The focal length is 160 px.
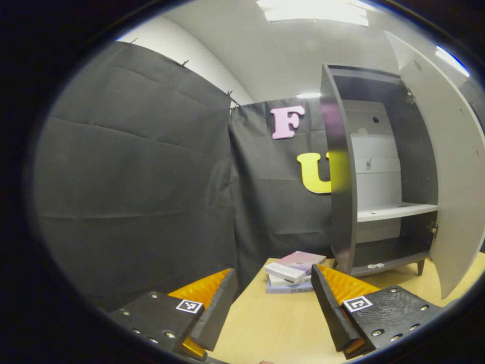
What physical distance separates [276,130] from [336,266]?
114.5 centimetres

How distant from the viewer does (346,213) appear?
44.0 centimetres

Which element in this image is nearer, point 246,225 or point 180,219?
point 180,219

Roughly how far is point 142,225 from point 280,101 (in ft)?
4.767

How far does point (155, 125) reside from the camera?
70.5 cm

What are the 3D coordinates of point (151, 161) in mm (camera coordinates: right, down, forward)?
(-446, -110, 689)

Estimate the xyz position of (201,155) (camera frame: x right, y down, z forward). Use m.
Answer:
(-0.271, -0.187, 1.001)

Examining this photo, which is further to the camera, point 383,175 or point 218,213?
point 218,213

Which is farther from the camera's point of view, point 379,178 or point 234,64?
point 234,64

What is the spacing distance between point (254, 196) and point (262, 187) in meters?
0.085

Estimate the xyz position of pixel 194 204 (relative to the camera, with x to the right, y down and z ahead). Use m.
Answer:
(-0.279, 0.141, 0.897)

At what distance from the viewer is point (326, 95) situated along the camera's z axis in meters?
0.524

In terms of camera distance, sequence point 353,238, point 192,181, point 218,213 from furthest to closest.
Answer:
point 218,213 → point 192,181 → point 353,238

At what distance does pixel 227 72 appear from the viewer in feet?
7.216

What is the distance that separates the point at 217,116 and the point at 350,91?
976 mm

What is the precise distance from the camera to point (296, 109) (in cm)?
116.9

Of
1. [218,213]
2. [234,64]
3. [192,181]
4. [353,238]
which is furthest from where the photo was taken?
[234,64]

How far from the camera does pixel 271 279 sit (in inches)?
20.57

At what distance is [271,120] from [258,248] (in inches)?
44.78

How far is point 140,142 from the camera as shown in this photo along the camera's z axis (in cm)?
63.7

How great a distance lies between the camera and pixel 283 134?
1176 millimetres

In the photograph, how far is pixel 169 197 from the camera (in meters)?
0.761

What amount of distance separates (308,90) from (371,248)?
130.35 inches
